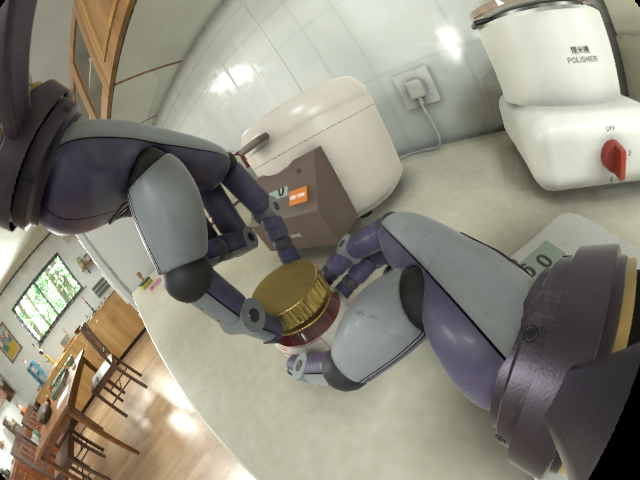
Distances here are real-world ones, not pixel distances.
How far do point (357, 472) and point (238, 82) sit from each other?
33.90 inches

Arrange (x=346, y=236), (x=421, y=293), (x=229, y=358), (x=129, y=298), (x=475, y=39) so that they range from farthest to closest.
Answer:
(x=129, y=298)
(x=475, y=39)
(x=229, y=358)
(x=346, y=236)
(x=421, y=293)

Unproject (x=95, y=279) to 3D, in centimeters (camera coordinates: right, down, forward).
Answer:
(-381.9, 67.2, 273.9)

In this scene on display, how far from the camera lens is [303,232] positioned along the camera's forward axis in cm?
32.4

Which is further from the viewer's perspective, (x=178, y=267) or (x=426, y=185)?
(x=426, y=185)

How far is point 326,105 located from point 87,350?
4.384 meters

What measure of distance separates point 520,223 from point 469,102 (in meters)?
0.348

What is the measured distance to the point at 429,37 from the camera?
322mm

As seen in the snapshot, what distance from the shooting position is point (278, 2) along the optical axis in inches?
14.91

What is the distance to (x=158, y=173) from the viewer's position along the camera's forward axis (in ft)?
0.252

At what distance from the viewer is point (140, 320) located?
9.477 feet

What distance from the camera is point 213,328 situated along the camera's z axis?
1.088 ft

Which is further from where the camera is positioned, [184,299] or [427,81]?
[427,81]

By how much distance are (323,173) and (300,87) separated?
40.5cm

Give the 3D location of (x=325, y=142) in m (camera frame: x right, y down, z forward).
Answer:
(0.007, -0.129, 0.297)

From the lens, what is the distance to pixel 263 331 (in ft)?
0.396

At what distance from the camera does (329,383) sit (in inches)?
3.79

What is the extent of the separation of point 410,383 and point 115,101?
3.445 feet

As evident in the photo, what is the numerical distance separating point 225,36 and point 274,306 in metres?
0.792

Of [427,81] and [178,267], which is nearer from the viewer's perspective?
[178,267]

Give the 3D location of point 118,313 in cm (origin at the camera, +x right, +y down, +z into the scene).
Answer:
(-310.8, 113.4, 262.8)

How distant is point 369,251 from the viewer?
156mm

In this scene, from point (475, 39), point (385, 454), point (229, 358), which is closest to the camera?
point (385, 454)
